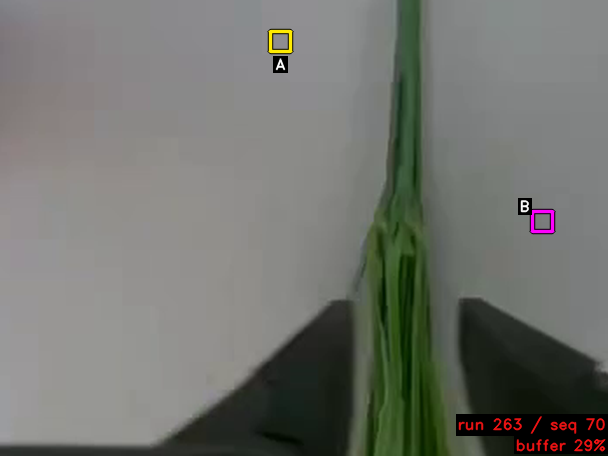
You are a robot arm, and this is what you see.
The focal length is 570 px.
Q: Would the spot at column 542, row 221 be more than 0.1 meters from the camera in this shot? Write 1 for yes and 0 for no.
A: 1
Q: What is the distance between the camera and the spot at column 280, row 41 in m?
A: About 0.163 meters
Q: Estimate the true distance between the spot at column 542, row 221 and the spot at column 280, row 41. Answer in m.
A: About 0.088 meters
